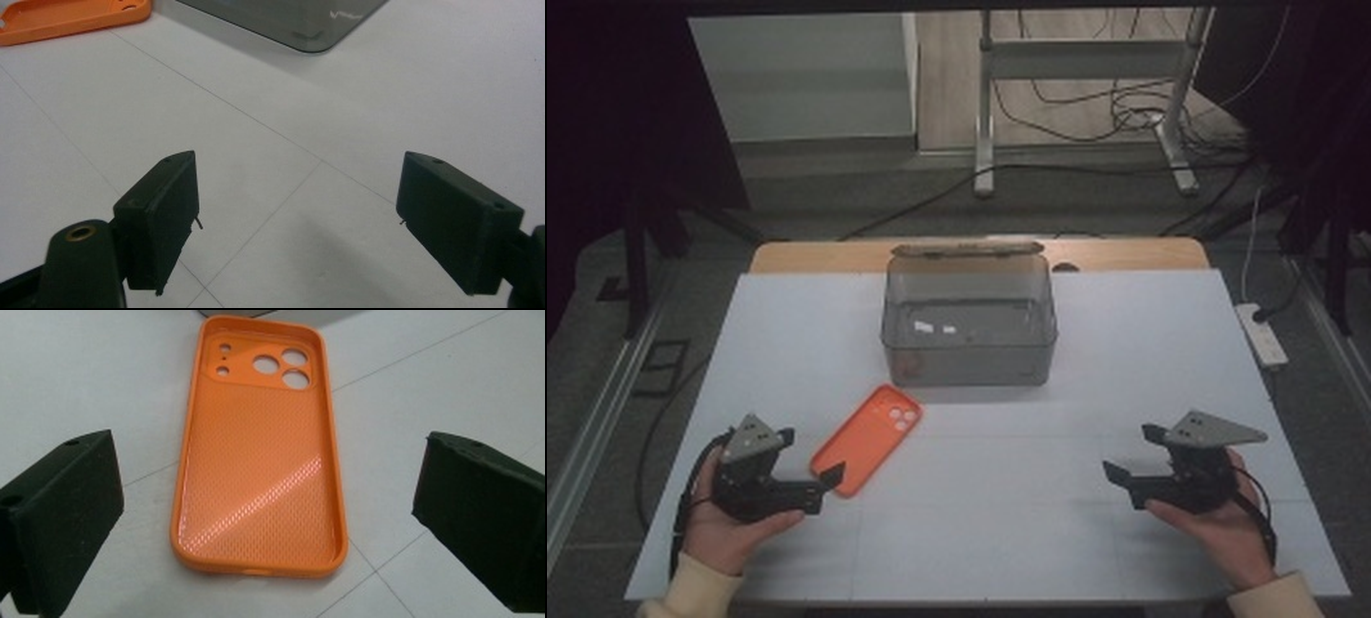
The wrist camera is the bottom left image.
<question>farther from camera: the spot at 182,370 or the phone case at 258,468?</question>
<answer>It's the spot at 182,370.</answer>
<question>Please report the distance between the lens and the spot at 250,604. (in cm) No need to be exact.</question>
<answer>Depth: 14 centimetres.</answer>
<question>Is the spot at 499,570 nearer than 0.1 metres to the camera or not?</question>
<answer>yes</answer>
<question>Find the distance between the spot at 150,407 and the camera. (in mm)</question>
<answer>182 millimetres, roughly.</answer>
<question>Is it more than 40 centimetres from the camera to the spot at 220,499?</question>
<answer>no</answer>
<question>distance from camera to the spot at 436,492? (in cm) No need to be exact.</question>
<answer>It's 9 centimetres away.</answer>
